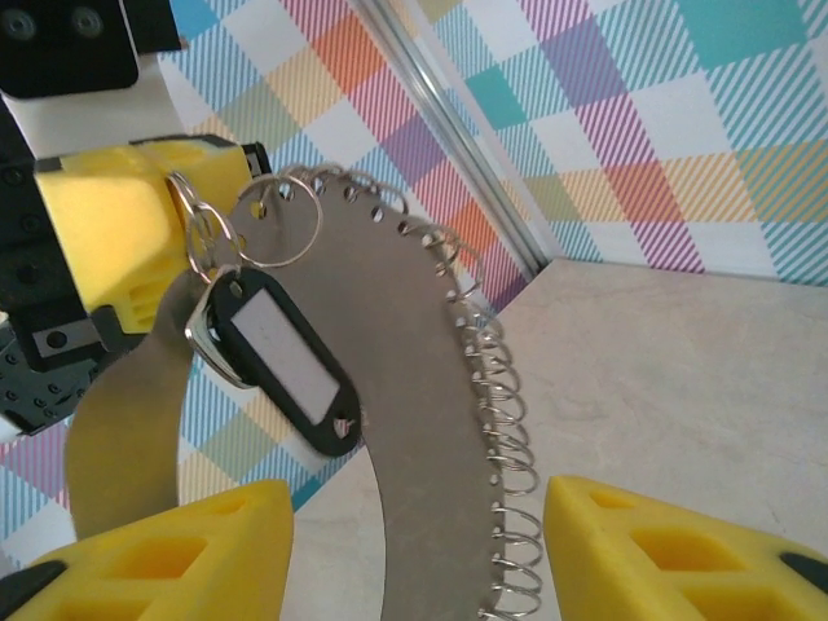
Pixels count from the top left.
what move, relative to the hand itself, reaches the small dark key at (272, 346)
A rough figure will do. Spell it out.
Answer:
Four centimetres left, one centimetre up and four centimetres forward.
